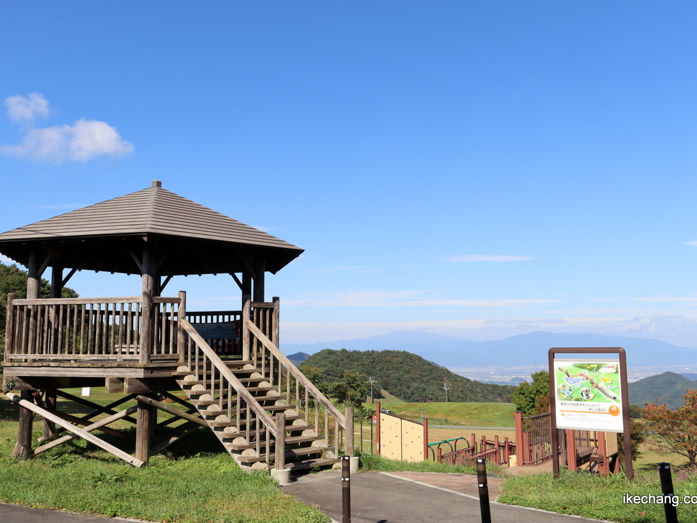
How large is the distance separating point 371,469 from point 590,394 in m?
4.21

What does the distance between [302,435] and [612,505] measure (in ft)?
19.3

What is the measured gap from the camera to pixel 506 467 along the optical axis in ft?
54.5

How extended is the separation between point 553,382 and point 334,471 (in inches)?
167

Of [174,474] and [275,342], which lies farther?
[275,342]

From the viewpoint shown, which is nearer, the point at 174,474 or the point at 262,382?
the point at 174,474

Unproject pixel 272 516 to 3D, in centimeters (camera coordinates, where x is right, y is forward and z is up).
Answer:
(-99, 741, -328)

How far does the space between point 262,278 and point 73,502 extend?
6.46m

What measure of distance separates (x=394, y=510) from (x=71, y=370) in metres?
7.37

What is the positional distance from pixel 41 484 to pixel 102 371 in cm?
253

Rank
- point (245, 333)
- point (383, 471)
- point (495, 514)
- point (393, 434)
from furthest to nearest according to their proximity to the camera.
1. point (393, 434)
2. point (245, 333)
3. point (383, 471)
4. point (495, 514)

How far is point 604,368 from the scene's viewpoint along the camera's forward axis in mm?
9358

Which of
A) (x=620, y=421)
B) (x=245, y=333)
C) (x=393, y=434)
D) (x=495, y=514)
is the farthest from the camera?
(x=393, y=434)

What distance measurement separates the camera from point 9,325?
1219cm

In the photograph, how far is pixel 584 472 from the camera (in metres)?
9.83

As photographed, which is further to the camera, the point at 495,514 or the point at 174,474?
the point at 174,474

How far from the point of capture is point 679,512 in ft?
23.6

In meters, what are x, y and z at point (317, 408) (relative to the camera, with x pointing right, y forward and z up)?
(-0.64, 11.70, -2.98)

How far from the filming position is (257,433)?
10.1 meters

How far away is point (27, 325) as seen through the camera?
12378 mm

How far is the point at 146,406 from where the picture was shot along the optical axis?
11778mm

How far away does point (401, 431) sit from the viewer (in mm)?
20823

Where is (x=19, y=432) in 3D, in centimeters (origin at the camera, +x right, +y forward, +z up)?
(-716, 1239, -371)
